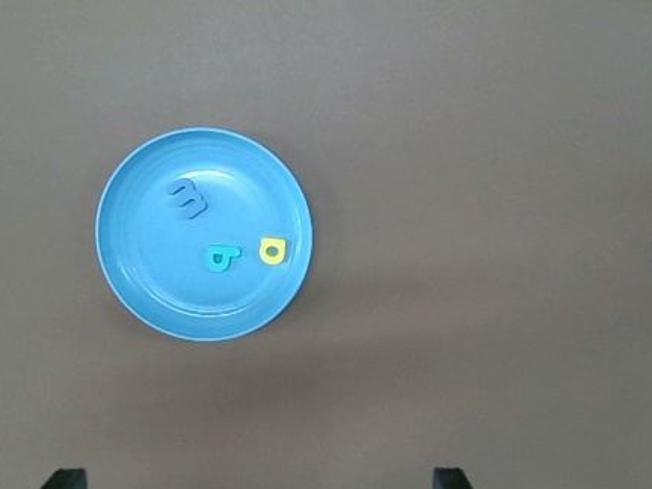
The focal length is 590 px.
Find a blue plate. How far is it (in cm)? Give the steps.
Location: (201, 216)
Edge pixels: (95, 234), (311, 234)
Size in pixels = 311 - 95 = 216 px
True size ~ 19.7 cm
Depth = focal length * true size / size in pixels = 590 * 19.7 / 216 = 53.8 cm
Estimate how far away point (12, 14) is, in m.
0.518
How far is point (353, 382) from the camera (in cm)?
59.1
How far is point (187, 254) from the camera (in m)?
0.557
